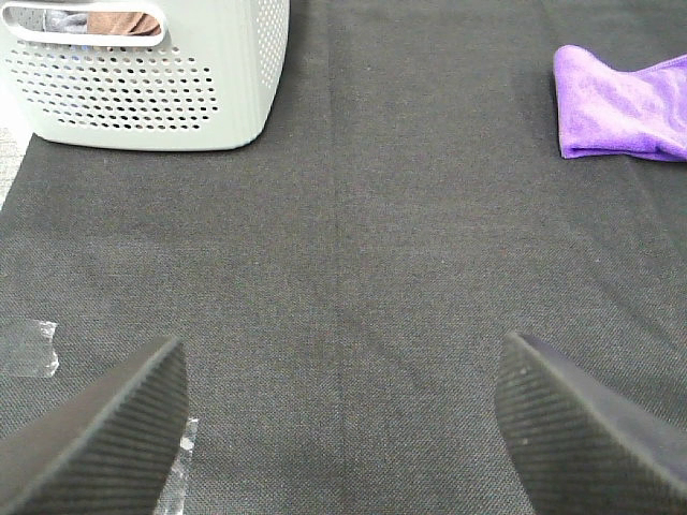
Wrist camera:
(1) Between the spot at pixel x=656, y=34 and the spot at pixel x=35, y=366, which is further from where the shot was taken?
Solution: the spot at pixel x=656, y=34
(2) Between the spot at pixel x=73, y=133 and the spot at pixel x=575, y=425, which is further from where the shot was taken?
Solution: the spot at pixel x=73, y=133
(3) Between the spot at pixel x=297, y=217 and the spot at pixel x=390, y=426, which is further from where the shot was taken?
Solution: the spot at pixel x=297, y=217
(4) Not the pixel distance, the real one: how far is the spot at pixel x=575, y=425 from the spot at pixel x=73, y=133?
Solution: approx. 40.9 centimeters
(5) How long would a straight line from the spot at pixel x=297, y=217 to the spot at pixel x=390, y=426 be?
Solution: approx. 15.7 centimeters
